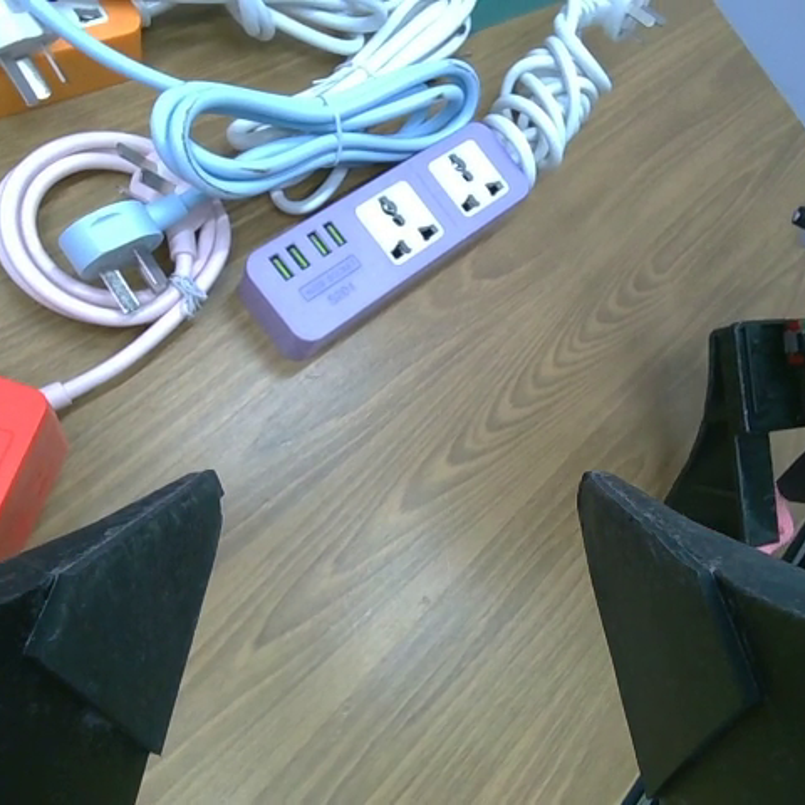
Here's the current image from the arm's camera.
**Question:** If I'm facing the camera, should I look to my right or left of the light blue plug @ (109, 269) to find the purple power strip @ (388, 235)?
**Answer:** left

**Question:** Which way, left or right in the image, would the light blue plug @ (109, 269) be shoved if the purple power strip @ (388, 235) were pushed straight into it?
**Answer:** left

